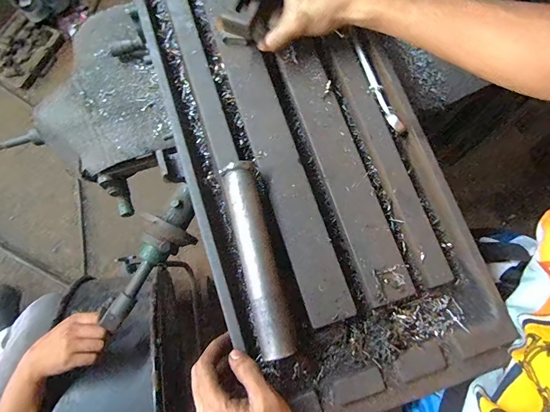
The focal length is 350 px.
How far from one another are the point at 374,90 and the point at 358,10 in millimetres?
88

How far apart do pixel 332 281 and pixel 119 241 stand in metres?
1.28

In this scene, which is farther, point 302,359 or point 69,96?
point 69,96

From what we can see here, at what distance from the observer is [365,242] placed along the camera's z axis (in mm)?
361

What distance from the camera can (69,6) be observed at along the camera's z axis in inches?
64.40

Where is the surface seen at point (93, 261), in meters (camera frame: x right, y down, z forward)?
(-0.744, 0.226, 1.415)

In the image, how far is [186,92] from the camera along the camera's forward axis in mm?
423

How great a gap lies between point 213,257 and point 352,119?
226 mm

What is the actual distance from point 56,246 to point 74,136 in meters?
1.07

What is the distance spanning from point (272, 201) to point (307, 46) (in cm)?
19.5

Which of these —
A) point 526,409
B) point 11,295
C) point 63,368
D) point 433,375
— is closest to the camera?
point 526,409

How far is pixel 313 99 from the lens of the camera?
1.301 feet

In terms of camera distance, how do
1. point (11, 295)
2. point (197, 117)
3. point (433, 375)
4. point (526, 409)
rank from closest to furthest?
1. point (526, 409)
2. point (433, 375)
3. point (197, 117)
4. point (11, 295)

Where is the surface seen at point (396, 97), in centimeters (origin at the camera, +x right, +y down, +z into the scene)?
(14.2, -12.7, 40.4)

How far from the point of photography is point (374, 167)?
15.60 inches

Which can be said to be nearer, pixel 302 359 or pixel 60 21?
pixel 302 359

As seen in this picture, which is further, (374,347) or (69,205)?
(69,205)

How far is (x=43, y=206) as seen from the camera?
147.5 centimetres

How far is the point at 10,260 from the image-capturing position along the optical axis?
137.3cm

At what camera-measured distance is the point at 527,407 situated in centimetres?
27.6

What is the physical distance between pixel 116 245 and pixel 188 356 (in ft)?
2.85

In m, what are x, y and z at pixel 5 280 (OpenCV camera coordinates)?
(-1.047, 0.288, 1.346)

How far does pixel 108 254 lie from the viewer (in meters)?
1.41
